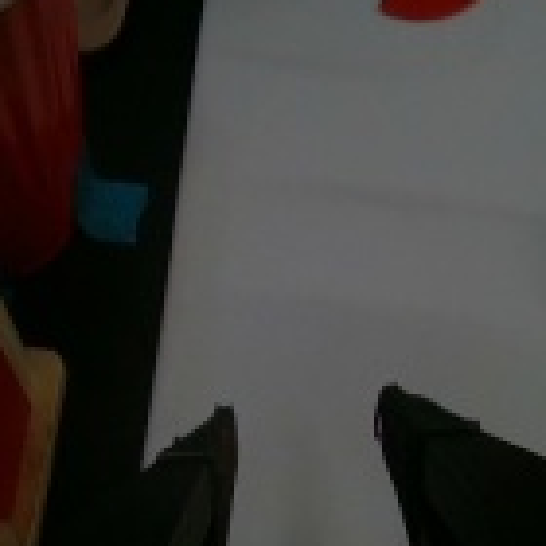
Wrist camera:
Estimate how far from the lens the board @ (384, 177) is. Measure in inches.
approx. 10 inches
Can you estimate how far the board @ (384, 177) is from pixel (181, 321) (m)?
approx. 0.10 metres
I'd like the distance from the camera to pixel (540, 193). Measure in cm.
approx. 26 centimetres
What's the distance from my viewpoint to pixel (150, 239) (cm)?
approx. 25 centimetres
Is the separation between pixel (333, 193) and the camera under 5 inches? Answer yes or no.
no
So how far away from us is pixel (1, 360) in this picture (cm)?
approx. 18 centimetres
